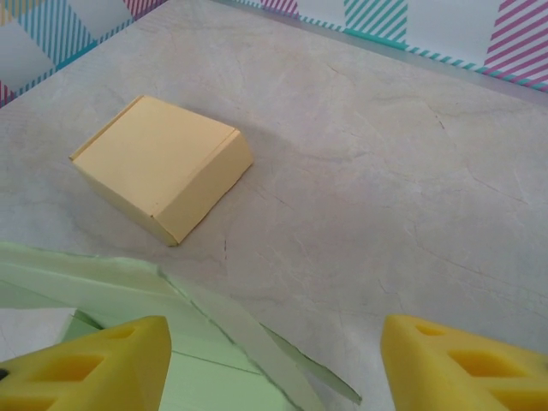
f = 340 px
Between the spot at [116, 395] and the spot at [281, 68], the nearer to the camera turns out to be the spot at [116, 395].
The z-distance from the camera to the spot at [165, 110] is 329 millimeters.
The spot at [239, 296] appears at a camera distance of 242 millimeters.
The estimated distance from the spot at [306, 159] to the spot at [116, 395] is 255 millimeters.
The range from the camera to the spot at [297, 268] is 242 millimeters.
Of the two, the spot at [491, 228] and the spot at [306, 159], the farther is the spot at [306, 159].
